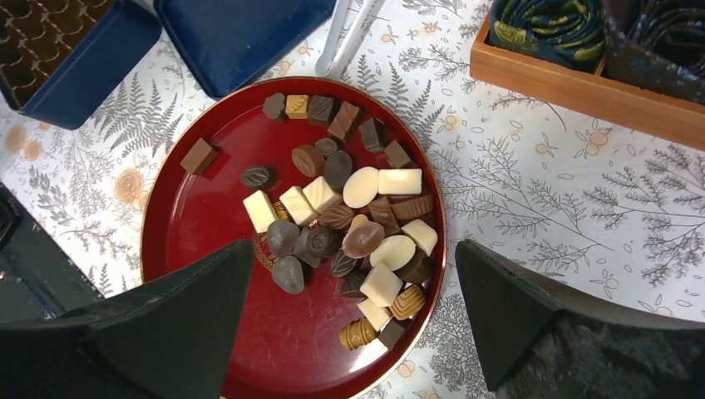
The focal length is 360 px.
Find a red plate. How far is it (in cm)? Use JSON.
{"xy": [292, 362], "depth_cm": 32.6}
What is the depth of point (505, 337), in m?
0.102
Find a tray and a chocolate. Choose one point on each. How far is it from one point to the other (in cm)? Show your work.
Tray: pixel (667, 116), depth ~ 24.5 cm
Chocolate: pixel (307, 157), depth ~ 32.4 cm
Offset across the image ~ 25.9 cm
Depth offset = 32.4 - 24.5 = 7.9 cm
Total distance = sqrt(offset across the image**2 + depth offset**2) = sqrt(25.9**2 + 7.9**2) = 27.1 cm
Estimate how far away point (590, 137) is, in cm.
28.7
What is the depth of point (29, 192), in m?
0.456
